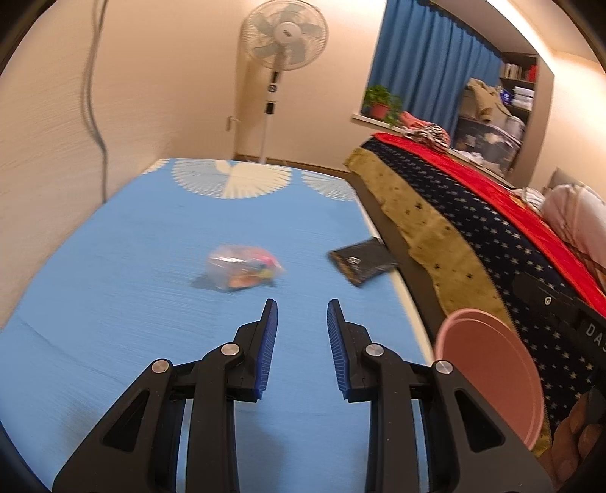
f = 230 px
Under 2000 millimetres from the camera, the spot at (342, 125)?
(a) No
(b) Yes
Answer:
b
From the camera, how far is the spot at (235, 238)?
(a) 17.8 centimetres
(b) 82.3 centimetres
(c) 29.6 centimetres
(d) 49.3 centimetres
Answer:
c
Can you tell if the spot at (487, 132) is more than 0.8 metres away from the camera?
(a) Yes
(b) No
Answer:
a
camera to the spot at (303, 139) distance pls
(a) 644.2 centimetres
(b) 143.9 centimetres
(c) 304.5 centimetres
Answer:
b
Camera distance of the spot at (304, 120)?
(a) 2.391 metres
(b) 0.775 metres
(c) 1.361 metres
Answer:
c
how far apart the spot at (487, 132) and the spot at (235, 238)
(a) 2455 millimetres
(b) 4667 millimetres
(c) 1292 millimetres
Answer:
a
